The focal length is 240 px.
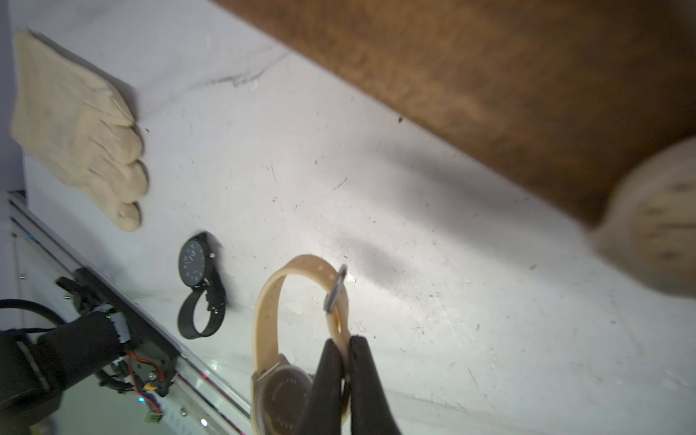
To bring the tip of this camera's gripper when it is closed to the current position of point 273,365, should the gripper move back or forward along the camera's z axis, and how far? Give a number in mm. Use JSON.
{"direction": "forward", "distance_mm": 19}

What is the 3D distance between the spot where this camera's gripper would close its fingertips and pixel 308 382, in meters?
0.03

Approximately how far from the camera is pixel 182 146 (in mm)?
220

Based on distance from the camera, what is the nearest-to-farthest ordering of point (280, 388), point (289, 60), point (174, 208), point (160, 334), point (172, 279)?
point (280, 388) < point (289, 60) < point (174, 208) < point (172, 279) < point (160, 334)

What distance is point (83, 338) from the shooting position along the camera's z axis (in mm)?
271

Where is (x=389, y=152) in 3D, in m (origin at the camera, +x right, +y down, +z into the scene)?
(0.028, -0.035, 0.151)

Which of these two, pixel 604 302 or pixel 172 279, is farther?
pixel 172 279

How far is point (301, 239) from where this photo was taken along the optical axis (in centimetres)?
18.7

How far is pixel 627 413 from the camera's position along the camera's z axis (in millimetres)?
127

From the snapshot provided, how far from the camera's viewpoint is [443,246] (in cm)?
14.8

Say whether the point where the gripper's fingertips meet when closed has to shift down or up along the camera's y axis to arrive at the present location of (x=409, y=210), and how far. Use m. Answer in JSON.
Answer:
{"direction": "up", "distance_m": 0.052}

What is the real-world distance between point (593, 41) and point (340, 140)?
0.12 meters

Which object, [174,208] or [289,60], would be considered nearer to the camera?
[289,60]

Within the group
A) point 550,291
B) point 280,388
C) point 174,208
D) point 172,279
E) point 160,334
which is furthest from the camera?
point 160,334

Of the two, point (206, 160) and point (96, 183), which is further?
point (96, 183)

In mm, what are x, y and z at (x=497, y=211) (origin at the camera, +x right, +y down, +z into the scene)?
(85, 0, 134)

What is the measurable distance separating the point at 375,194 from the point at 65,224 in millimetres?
445

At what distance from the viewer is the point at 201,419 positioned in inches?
11.13

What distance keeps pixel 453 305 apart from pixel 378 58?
5.49 inches

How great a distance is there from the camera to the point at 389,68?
0.216ft

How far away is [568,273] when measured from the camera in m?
0.13

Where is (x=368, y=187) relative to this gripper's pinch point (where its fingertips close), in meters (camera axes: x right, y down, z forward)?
(0.016, -0.066, 0.065)

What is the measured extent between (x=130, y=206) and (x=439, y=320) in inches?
12.32

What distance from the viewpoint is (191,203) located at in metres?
0.23

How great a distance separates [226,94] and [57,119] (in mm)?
256

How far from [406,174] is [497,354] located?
11.5 centimetres

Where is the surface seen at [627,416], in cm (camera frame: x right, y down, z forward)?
(14.8, 10.0, 12.8)
